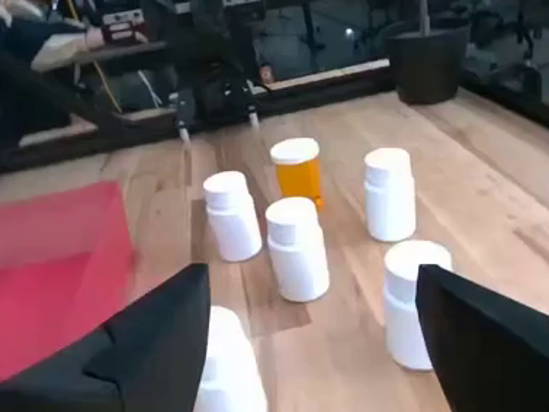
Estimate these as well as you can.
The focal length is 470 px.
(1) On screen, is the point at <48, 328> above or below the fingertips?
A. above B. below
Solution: B
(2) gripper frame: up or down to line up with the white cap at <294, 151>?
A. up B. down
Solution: B
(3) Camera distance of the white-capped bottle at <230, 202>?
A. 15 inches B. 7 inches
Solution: A
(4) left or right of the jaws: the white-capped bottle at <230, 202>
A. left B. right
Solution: A
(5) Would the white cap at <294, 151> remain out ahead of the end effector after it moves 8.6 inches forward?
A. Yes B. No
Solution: A
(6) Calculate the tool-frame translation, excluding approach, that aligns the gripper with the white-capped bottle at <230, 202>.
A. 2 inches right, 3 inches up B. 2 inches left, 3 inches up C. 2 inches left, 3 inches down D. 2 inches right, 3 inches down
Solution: C
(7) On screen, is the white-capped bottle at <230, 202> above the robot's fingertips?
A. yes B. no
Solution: A
